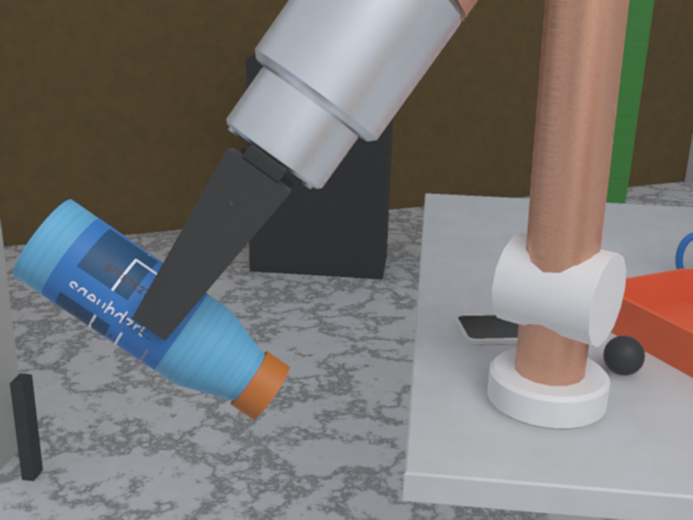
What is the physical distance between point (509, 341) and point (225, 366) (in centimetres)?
63.3

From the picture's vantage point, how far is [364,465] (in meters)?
2.204

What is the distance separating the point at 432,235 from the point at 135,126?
282.0 centimetres

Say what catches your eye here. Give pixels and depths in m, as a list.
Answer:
- bottle (115, 290): 0.359 m

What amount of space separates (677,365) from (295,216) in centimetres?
263.9

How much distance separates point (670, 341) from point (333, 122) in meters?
0.687

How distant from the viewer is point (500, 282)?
779mm

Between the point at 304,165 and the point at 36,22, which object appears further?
the point at 36,22

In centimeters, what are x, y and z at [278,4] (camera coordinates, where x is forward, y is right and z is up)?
(393.8, -32.3, 121.3)

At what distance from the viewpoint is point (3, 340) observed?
211.1cm

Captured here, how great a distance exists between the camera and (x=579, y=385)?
31.16 inches

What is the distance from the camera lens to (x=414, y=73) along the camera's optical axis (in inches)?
13.95

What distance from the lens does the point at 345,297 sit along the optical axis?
10.886 ft

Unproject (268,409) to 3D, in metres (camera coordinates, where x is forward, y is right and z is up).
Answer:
(2.471, -0.234, -0.446)

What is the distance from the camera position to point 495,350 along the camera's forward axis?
940 mm

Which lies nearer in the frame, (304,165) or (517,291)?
(304,165)

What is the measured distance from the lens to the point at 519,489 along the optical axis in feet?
2.301

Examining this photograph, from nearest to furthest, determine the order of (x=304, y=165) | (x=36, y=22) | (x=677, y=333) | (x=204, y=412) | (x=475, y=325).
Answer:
(x=304, y=165), (x=677, y=333), (x=475, y=325), (x=204, y=412), (x=36, y=22)
